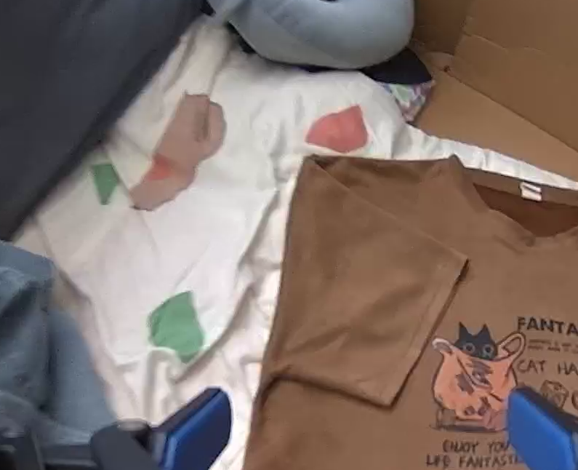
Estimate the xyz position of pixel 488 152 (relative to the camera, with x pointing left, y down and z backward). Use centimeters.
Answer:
(-25.9, -11.2, -66.0)

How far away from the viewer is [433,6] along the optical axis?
2.397ft

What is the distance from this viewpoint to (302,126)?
59.2 cm

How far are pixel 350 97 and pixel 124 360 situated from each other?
0.387 meters

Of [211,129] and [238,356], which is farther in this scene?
[211,129]

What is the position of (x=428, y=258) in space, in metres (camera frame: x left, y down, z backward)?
(-0.147, 0.025, -0.548)

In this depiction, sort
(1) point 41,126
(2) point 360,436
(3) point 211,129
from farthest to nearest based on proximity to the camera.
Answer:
(3) point 211,129 → (1) point 41,126 → (2) point 360,436

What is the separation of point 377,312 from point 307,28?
0.326 metres

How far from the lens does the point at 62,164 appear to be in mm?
570

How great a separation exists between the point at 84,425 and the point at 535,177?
59.8cm

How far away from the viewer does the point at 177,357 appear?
462 millimetres

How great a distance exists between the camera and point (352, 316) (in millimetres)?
508

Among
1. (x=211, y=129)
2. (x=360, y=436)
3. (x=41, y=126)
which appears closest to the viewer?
(x=360, y=436)

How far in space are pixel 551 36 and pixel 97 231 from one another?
2.084 ft

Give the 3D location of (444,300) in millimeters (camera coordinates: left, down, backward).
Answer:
(-158, 67, -523)

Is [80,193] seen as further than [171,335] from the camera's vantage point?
Yes

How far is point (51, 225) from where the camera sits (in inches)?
22.07

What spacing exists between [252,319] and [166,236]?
130mm

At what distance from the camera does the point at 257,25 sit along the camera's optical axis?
0.574 m

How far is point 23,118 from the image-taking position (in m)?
0.500

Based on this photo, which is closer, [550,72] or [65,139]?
[65,139]

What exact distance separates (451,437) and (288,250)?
0.797 feet

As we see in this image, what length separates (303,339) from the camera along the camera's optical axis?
492 mm
